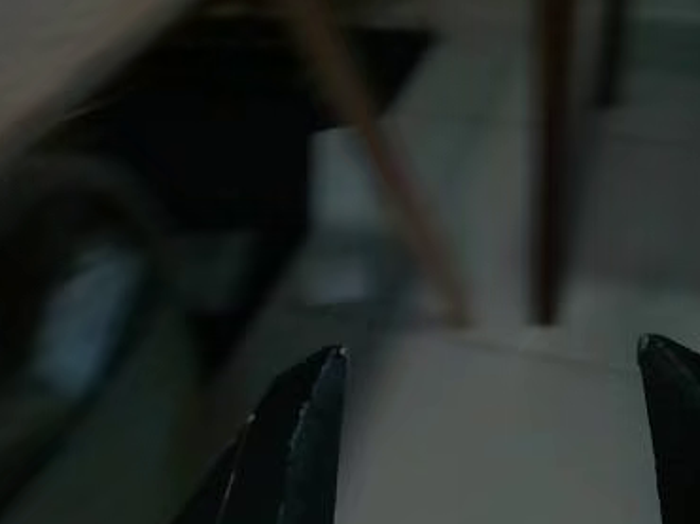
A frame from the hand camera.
Please identify which of the surface at <543, 258> and the surface at <65, 84> is nearest the camera.
=> The surface at <65, 84>.
I need to know: is the surface at <557, 207> nearer the camera than the surface at <248, 496> is? True or false?
=> False.
Tell me the distance between the camera and the surface at <683, 473>.
=> About 0.088 meters.
